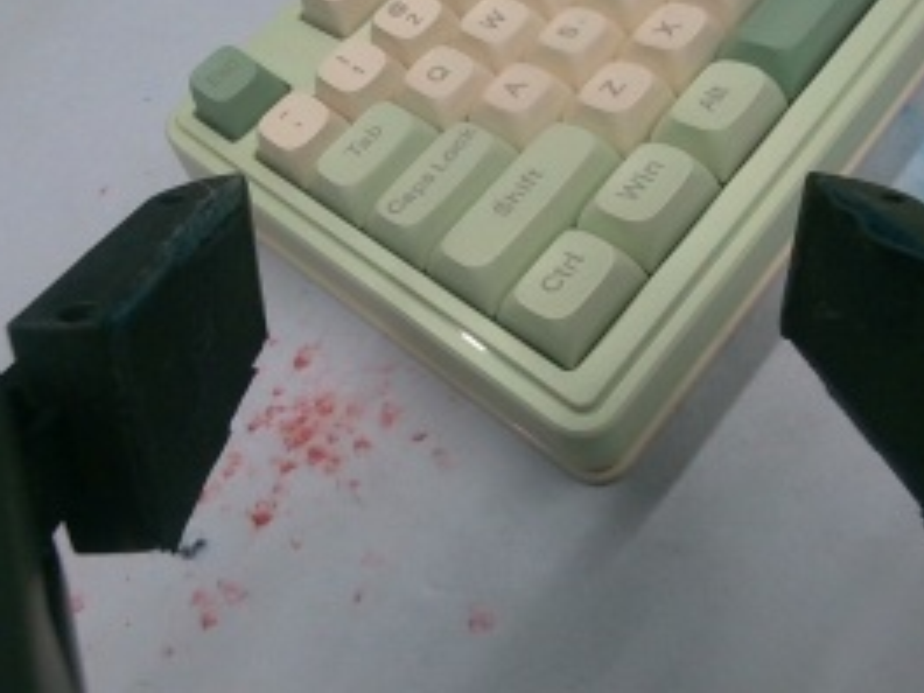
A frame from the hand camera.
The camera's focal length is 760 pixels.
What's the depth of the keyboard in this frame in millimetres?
I'd say 163 mm.
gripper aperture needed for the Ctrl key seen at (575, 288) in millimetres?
Best guess: 17 mm.
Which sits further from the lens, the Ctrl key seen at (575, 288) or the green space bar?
Farther: the green space bar
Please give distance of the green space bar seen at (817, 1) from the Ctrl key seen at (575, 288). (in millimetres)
It's about 80 mm.
